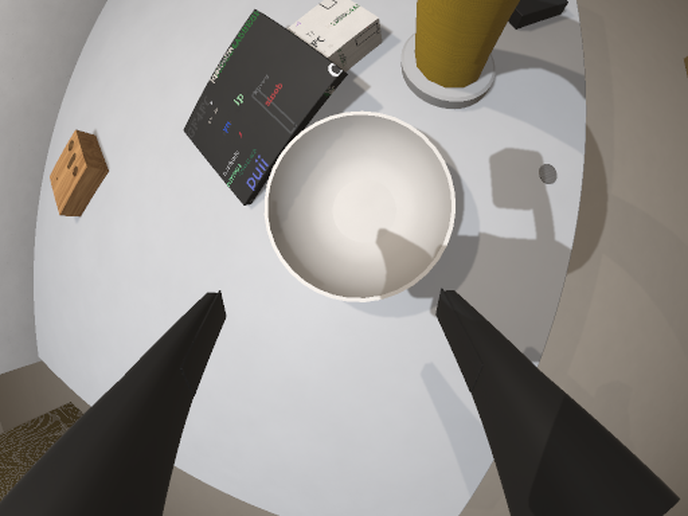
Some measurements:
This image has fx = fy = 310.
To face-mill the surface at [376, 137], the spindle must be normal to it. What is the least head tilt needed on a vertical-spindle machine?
61 deg.
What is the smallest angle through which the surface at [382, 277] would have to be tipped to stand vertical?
30 deg.
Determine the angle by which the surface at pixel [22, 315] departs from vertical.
0 deg.
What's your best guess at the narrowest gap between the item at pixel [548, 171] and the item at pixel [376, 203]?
11.0 centimeters.
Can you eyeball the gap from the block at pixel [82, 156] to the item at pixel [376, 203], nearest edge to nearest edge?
28.5 centimeters.
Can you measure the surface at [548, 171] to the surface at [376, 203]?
16.9 centimeters.
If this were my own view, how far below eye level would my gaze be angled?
79 deg.
